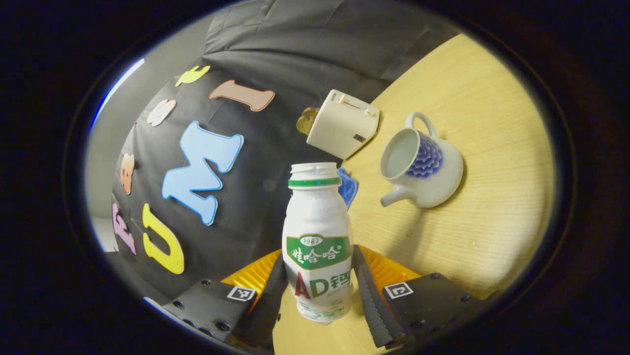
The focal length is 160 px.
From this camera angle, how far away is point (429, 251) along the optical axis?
0.115 metres

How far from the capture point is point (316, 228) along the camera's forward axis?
0.322 ft

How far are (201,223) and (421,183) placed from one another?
2.147 feet

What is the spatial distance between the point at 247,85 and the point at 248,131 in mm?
295

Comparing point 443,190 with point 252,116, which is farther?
point 252,116

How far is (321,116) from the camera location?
14.21 inches

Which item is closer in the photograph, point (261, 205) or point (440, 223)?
point (440, 223)

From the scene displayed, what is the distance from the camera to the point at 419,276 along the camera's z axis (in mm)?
71

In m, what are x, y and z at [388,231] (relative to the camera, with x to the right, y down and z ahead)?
(0.106, 0.085, 0.201)

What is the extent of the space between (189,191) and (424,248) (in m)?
0.689

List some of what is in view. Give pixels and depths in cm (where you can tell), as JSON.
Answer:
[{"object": "lidless teapot", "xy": [421, 165], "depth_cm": 10.9}, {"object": "water bottle", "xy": [317, 242]}]

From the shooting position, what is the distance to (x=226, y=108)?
0.521m

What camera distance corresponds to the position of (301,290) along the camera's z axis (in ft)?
0.331

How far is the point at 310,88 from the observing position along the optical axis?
0.591 m

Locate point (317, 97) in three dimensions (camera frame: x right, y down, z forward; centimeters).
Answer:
(0.4, -40.7, 59.8)

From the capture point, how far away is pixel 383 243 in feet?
0.639

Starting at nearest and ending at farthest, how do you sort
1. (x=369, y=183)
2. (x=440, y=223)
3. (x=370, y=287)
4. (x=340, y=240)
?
(x=370, y=287) < (x=340, y=240) < (x=440, y=223) < (x=369, y=183)

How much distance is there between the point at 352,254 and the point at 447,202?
12.1 cm
